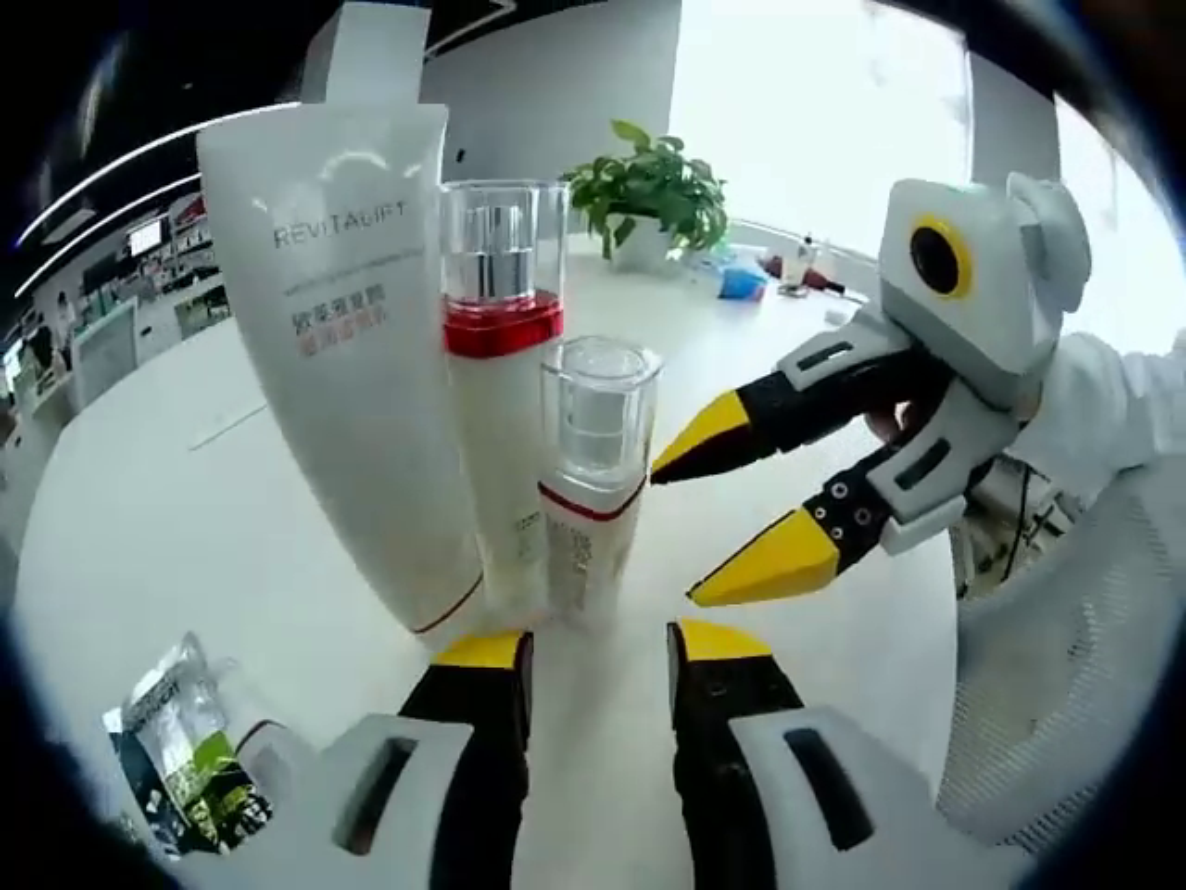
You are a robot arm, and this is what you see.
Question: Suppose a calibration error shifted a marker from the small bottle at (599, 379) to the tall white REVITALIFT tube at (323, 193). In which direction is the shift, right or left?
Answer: Left

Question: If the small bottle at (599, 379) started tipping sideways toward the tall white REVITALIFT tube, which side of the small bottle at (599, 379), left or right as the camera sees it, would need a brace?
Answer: Left

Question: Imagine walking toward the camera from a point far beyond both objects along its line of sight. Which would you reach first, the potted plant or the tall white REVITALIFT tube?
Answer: The potted plant

